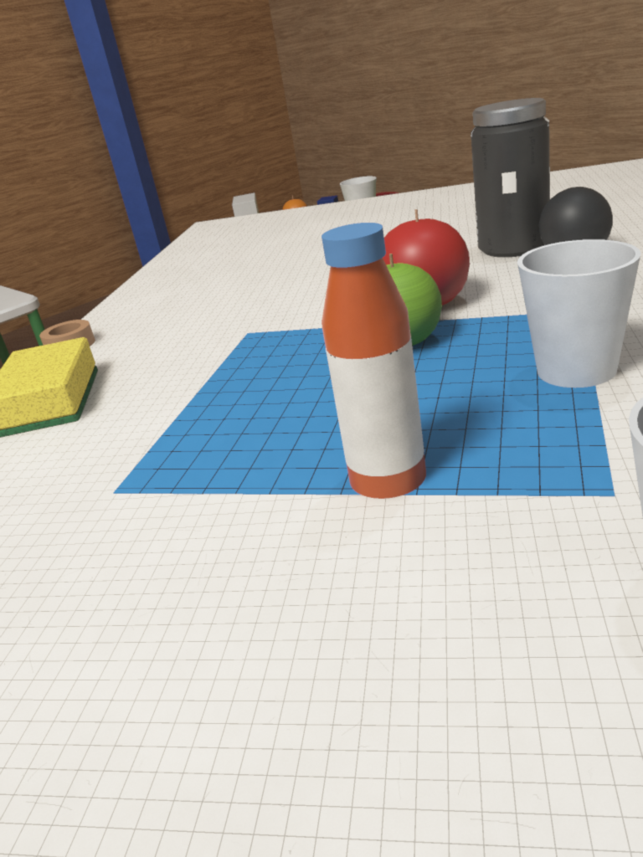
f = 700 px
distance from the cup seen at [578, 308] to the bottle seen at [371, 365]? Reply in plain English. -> Measured point to point, the cup seen at [578, 308] and the bottle seen at [371, 365] are 6.2 inches apart.
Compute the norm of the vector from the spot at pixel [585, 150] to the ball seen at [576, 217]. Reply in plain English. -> The real-world distance between the spot at pixel [585, 150] and the ball seen at [576, 217] is approximately 96.4 inches.
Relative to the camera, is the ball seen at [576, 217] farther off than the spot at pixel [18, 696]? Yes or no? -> Yes.
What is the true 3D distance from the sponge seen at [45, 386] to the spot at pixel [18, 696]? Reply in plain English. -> The estimated distance from the spot at pixel [18, 696] to the sponge seen at [45, 386] is 11.1 inches.
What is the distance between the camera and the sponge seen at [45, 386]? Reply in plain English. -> The camera is separated from the sponge seen at [45, 386] by 21.1 inches.
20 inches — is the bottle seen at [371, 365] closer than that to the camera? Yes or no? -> Yes.
